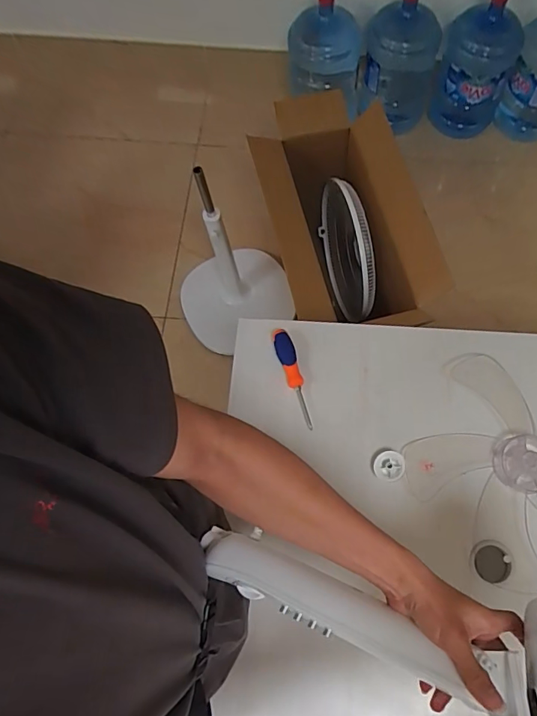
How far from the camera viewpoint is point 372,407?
0.766 m

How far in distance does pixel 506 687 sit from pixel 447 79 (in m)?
1.902

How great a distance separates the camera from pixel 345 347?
80.6cm

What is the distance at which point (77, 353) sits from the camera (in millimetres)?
309

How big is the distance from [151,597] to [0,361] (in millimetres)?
222

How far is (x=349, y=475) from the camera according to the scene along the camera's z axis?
28.17 inches

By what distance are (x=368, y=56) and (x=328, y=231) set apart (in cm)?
70.0

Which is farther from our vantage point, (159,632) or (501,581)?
(501,581)

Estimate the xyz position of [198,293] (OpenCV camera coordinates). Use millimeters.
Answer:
(-238, -214, 1699)

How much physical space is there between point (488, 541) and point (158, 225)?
5.212ft

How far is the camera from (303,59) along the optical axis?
1747 millimetres

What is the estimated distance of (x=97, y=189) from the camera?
1868mm

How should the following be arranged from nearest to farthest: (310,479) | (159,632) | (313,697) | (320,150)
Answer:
(159,632) → (310,479) → (313,697) → (320,150)

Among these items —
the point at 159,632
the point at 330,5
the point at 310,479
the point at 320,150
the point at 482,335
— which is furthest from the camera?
the point at 330,5

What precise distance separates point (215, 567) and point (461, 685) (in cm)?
27.3

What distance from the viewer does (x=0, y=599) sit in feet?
0.759

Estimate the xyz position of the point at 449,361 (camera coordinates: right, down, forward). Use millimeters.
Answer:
(313, 9, 769)

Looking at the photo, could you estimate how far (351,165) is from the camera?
132.8 cm

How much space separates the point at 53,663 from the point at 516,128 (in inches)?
87.71

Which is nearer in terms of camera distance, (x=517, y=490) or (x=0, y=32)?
(x=517, y=490)

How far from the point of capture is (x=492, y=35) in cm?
158.5

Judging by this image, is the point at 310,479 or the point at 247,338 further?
the point at 247,338

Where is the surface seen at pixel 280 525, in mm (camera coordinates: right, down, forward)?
(13, 162, 428)
